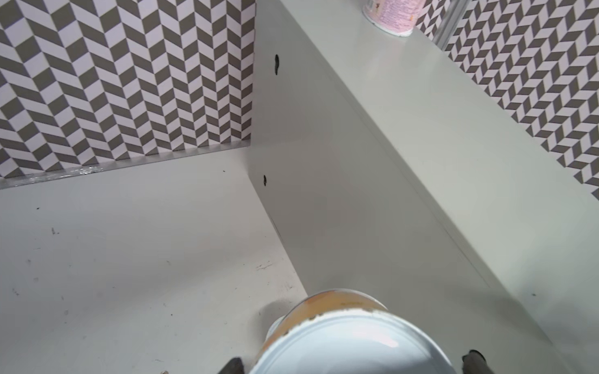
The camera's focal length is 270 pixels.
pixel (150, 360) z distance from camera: 39.4 cm
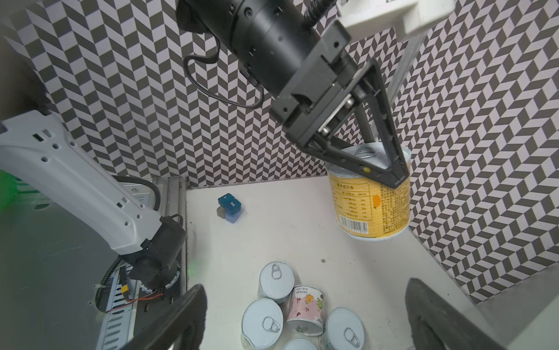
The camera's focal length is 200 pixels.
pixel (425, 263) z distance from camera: 60.5 cm
